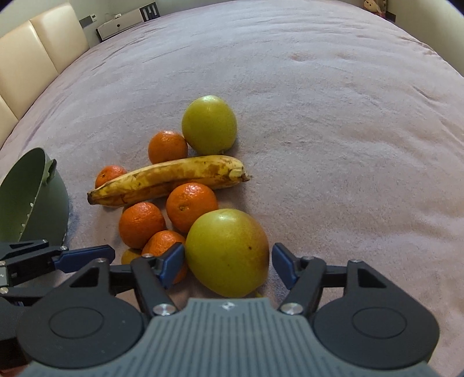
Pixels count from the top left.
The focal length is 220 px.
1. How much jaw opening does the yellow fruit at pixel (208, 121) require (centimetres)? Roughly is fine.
Roughly 6 cm.
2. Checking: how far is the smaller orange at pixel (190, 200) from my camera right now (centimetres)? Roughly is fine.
Roughly 18 cm.
